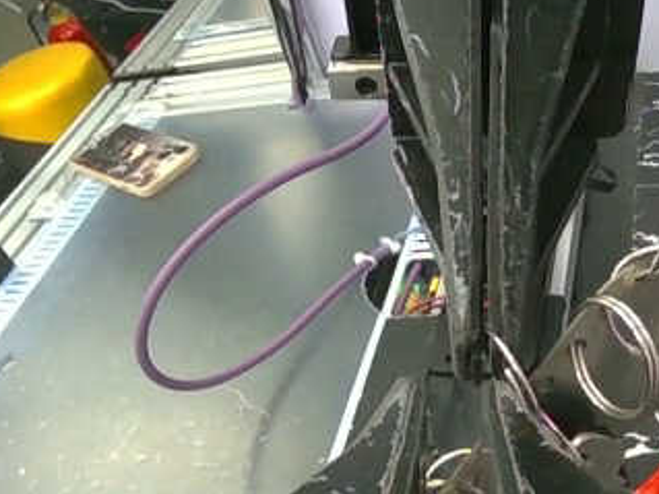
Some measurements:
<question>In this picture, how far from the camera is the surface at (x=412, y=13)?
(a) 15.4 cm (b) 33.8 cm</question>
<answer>a</answer>
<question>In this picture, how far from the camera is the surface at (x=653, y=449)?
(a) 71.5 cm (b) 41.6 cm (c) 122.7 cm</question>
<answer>b</answer>
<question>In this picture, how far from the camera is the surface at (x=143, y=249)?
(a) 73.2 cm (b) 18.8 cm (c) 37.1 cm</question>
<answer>a</answer>
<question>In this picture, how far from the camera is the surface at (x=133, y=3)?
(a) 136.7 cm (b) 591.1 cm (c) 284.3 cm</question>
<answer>a</answer>
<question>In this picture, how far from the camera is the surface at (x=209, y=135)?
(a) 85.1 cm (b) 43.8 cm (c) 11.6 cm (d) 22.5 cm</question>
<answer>a</answer>
